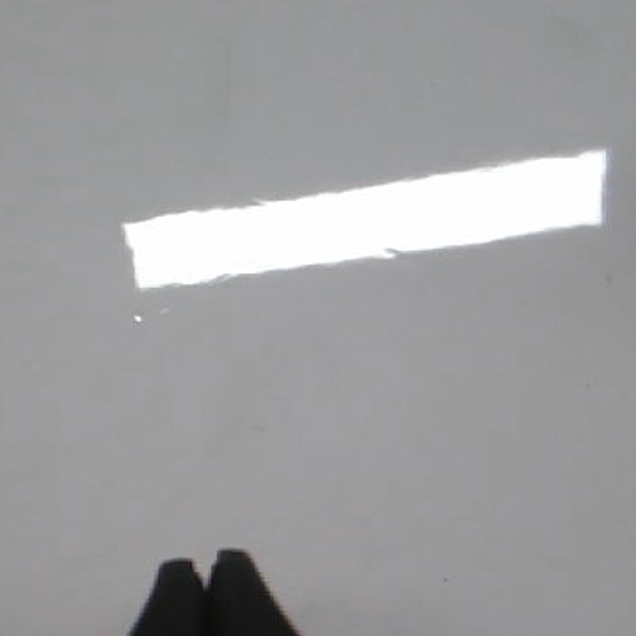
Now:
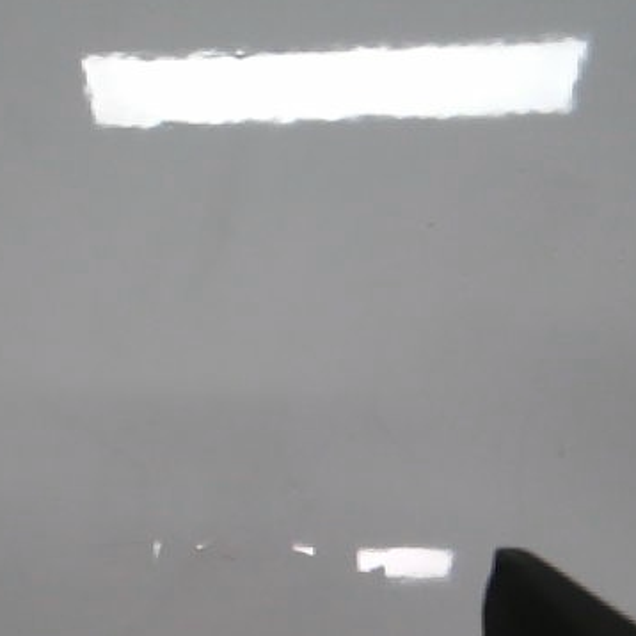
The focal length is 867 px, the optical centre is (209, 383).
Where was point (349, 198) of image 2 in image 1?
[348, 69]
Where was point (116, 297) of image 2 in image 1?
[123, 191]
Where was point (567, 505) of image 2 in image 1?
[626, 328]
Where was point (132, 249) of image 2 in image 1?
[136, 146]
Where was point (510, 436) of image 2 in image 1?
[551, 267]
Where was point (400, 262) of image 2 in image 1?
[408, 119]
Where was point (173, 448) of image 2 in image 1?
[191, 326]
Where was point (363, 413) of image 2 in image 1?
[388, 265]
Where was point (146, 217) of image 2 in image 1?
[148, 116]
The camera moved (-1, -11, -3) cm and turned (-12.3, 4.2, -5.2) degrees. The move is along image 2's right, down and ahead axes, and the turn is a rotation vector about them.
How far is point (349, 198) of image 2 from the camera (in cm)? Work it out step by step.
In image 1: (348, 69)
Lens distortion: small
With the camera's turn undone = (348, 69) rotated by (12.3, -4.2, 5.2) degrees = (334, -145)
Disparity in y = -145 - 198 = -343 px
Pixels from centre = -145 - 383 = -528 px
Depth = (focal length * move down - pixels from centre * move ahead) / disparity = (867 * (-11) - (-528) * (-3)) / (-343) = (-9537 - 1584) / (-343) = -11121 / (-343) = 32.4 cm
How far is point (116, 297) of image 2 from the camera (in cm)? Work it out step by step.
In image 1: (123, 191)
Lens distortion: small
With the camera's turn undone = (123, 191) rotated by (12.3, -4.2, 5.2) degrees = (77, -31)
Disparity in y = -31 - 297 = -328 px
Pixels from centre = -31 - 383 = -414 px
Depth = (focal length * move down - pixels from centre * move ahead) / disparity = (867 * (-11) - (-414) * (-3)) / (-328) = (-9537 - 1242) / (-328) = -10779 / (-328) = 32.9 cm
